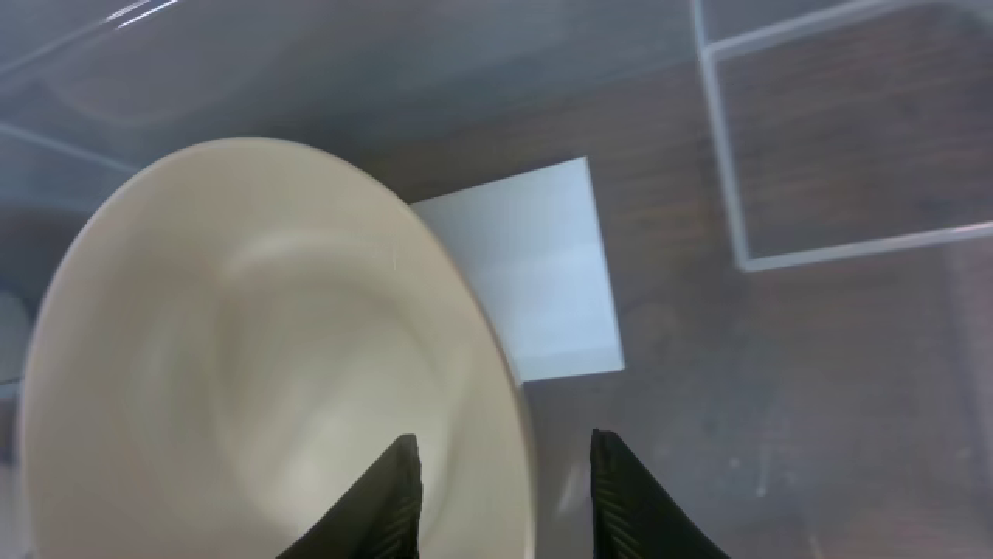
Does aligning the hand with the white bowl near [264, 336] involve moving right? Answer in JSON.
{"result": false}
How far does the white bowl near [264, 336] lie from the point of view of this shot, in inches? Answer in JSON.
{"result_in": 8.0}
